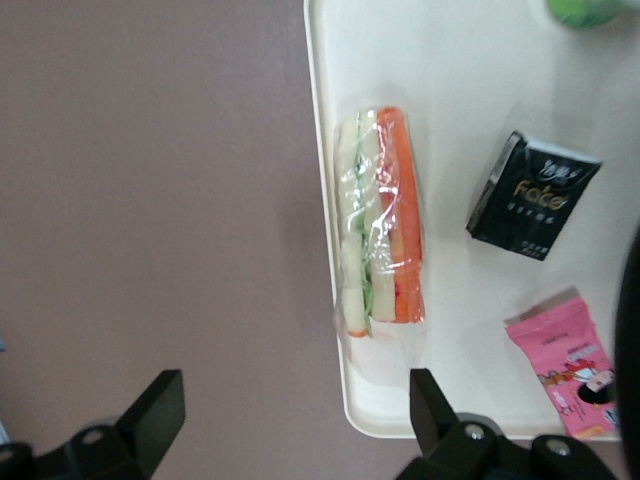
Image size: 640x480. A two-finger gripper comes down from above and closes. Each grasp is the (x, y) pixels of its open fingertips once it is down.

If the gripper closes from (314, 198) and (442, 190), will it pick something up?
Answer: Yes

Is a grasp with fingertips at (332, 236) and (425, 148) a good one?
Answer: No

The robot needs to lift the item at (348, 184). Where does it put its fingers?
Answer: [[324, 213], [434, 208]]

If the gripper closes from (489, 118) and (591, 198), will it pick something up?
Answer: Yes

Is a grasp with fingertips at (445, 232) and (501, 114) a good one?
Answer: No

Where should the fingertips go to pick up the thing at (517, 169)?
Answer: [[463, 172], [580, 207]]

